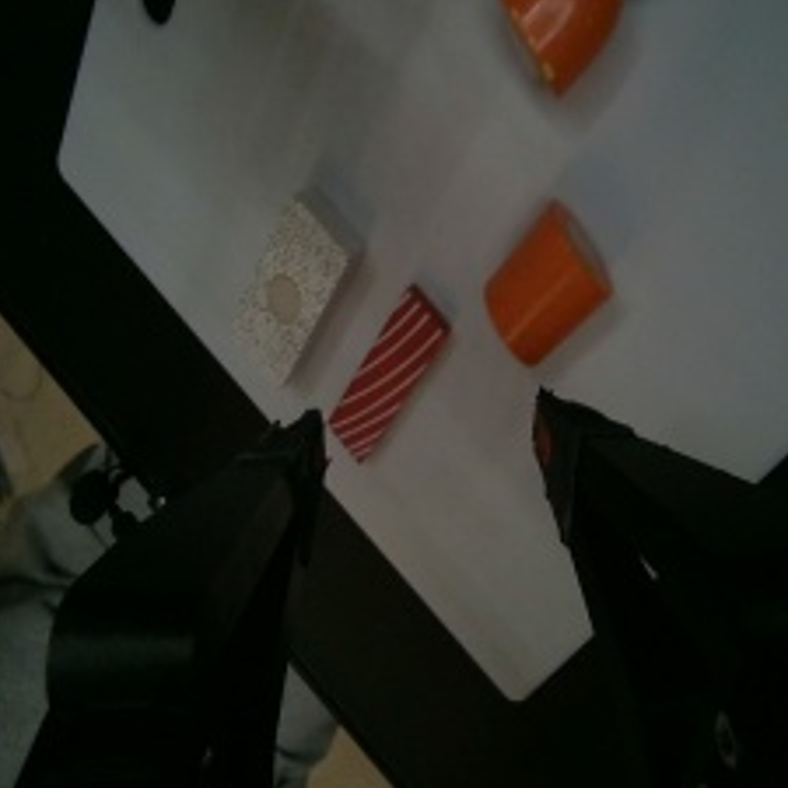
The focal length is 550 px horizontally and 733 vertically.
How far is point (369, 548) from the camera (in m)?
0.327
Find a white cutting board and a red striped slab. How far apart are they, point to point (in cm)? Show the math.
White cutting board: at (372, 61), depth ≈ 25.9 cm
Red striped slab: at (415, 330), depth ≈ 27.1 cm
Offset in the image plane ≈ 9.7 cm
Depth offset = 27.1 - 25.9 = 1.2 cm
Straight-line distance = √(offset in the image plane² + depth offset²) = √(9.7² + 1.2²) = 9.8 cm
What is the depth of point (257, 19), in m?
0.275
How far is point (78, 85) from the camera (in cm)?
32.7
